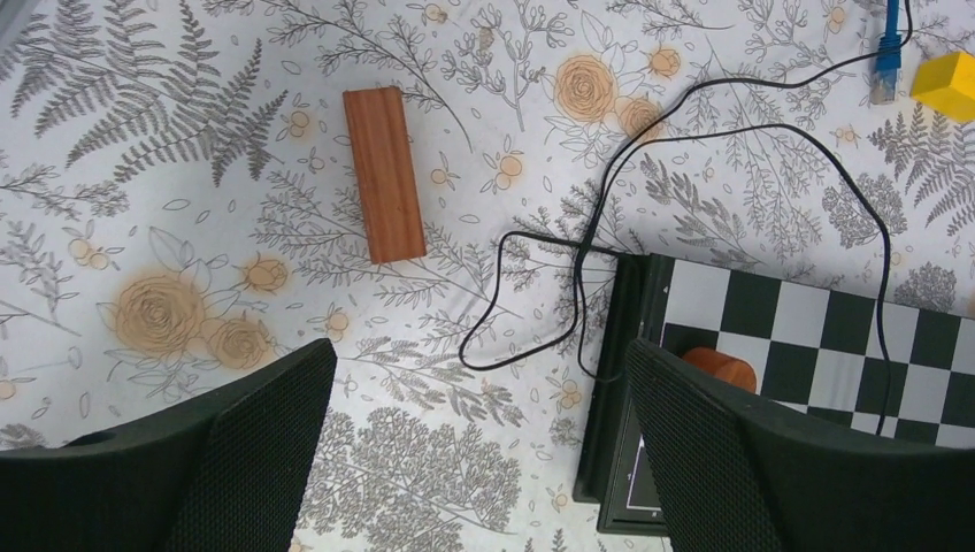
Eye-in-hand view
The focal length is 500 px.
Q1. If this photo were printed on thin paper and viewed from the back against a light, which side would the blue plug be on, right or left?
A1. left

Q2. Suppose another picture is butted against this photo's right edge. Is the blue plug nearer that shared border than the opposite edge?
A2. yes

